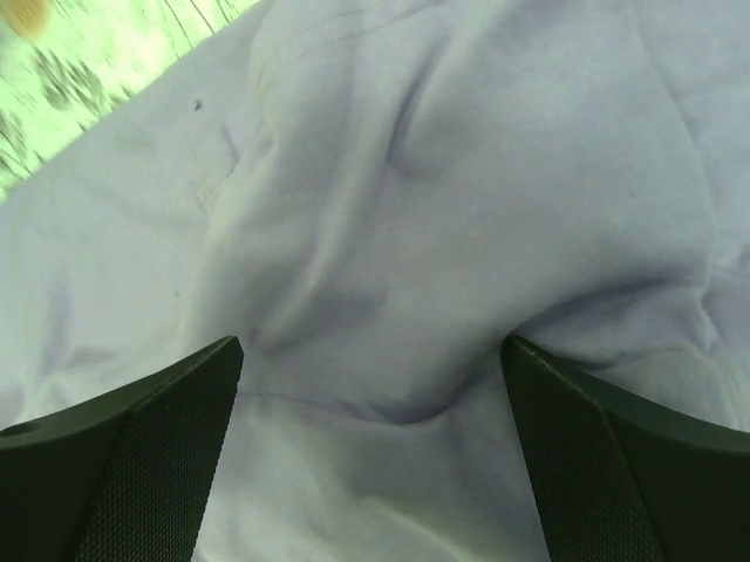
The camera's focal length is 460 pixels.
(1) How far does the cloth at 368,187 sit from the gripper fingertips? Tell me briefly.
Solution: The fingertips are 51 millimeters from the cloth at 368,187.
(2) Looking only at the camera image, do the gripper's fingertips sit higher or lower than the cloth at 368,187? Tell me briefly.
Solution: In the camera image, the gripper's fingertips appear lower than the cloth at 368,187.
